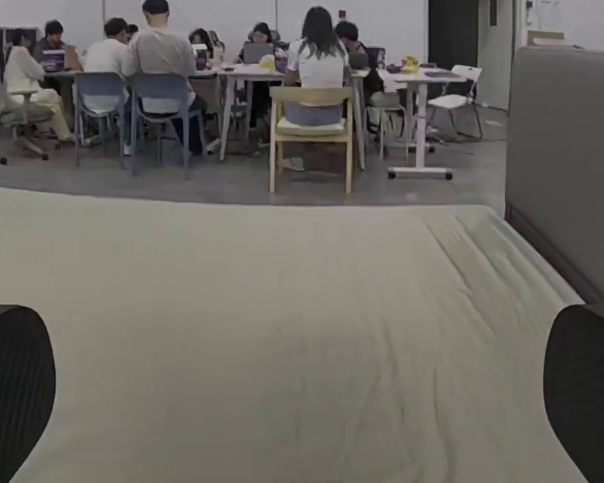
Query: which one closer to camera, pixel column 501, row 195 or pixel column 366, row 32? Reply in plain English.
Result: In the comparison between pixel column 501, row 195 and pixel column 366, row 32, the closer to the camera is pixel column 501, row 195.
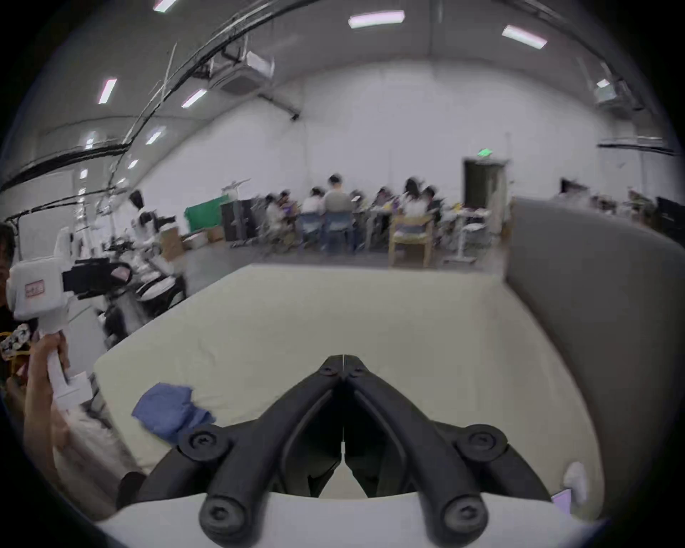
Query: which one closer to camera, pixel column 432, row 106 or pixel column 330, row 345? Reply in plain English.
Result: In the comparison between pixel column 432, row 106 and pixel column 330, row 345, the closer to the camera is pixel column 330, row 345.
